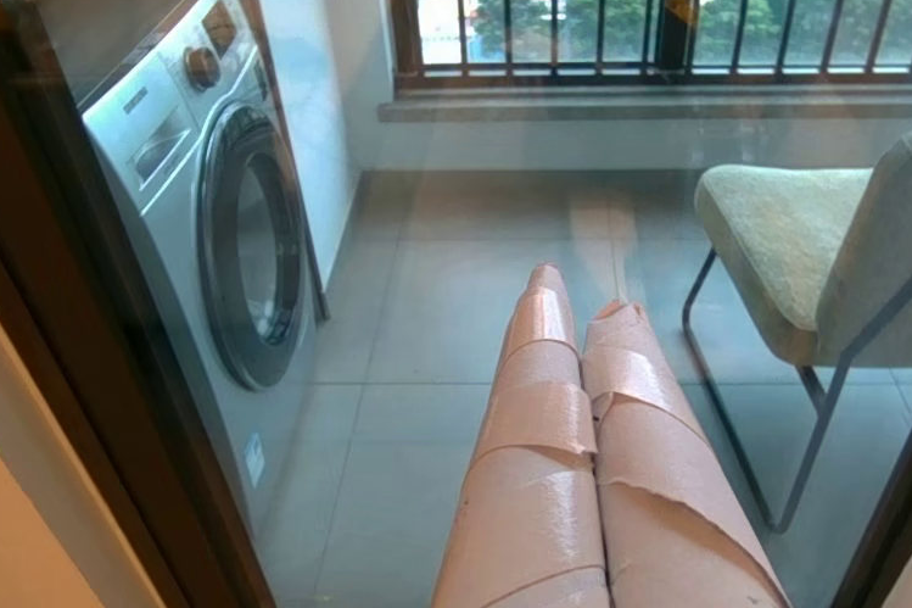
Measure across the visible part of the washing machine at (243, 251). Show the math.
Actual size ≈ 17.3 cm
Edges: (150, 287), (306, 228)
Size in pixels = √((306 - 150)² + (287 - 228)²) = 167 px
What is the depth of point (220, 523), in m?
1.05
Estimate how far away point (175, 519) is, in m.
0.98
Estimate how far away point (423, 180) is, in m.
0.76
